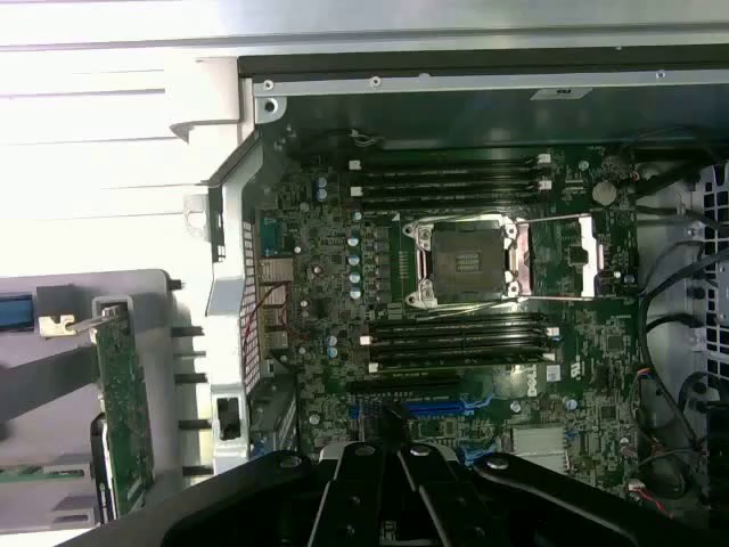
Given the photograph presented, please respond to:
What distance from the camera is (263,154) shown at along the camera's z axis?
0.738ft

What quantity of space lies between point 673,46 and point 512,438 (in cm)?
28.7

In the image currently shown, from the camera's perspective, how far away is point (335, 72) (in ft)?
0.67

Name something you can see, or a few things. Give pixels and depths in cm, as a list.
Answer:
- motherboard (329, 261): 35.7 cm
- gpu (124, 415): 31.1 cm

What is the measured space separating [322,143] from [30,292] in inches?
9.51

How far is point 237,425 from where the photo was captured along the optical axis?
0.689ft

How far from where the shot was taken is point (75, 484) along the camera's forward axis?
36.6cm

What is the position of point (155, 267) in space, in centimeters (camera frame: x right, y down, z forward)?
(-17.4, -1.0, 37.2)

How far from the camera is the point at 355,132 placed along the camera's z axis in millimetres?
303

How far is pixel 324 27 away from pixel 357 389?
0.30 meters

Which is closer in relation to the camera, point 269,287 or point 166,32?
point 269,287

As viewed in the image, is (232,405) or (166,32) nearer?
(232,405)

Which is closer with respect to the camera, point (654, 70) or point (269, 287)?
point (654, 70)

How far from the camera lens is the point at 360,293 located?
0.35m

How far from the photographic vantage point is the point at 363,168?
350 millimetres

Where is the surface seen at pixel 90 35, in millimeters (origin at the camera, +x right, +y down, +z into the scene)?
(-224, -199, 364)

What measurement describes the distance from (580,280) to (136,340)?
0.37 meters

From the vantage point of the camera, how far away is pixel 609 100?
0.821 feet
